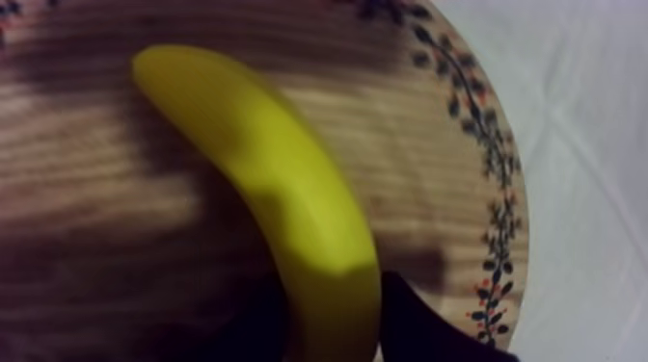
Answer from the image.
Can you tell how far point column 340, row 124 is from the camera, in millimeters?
Depth: 135 millimeters.

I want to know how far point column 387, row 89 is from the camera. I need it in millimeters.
About 139 millimeters from the camera.

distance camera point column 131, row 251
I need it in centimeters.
Somewhere near 12.0 centimeters.

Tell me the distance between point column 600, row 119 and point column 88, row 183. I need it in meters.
My estimate is 0.284 meters.

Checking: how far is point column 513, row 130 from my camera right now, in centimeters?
Approximately 17.3 centimeters.

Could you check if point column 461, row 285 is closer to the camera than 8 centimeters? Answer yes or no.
no

